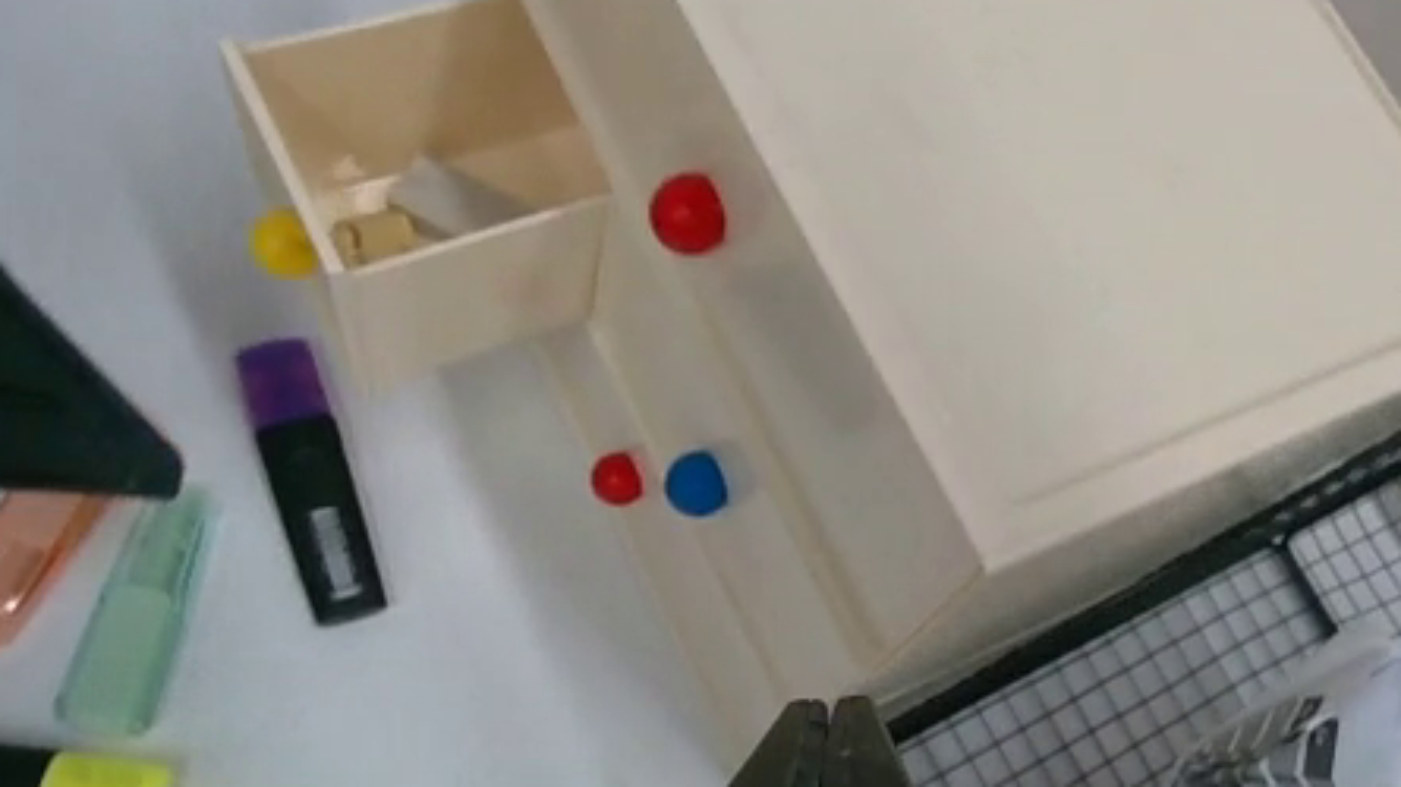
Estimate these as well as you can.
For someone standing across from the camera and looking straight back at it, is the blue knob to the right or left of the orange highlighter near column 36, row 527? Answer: left
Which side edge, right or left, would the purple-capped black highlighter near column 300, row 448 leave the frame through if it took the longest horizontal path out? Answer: right
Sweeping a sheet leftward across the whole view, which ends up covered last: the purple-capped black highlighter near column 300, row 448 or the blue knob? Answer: the purple-capped black highlighter
